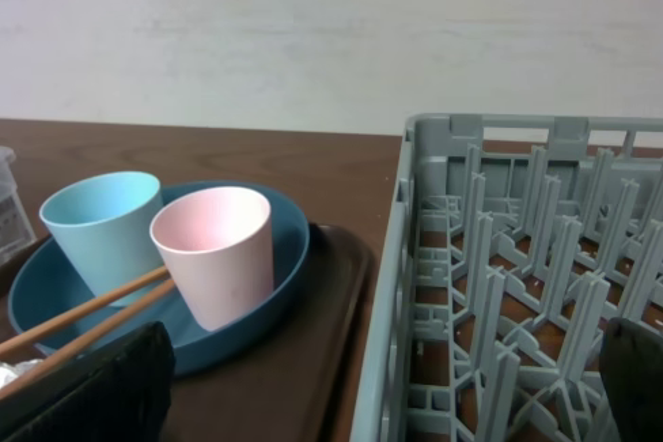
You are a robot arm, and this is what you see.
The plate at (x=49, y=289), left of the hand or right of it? left
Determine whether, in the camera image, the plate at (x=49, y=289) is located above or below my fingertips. above
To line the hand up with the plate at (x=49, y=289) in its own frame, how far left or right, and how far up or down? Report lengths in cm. left by 23.2 and down by 11.6
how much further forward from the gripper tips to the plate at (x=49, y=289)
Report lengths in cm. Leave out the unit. 18.0
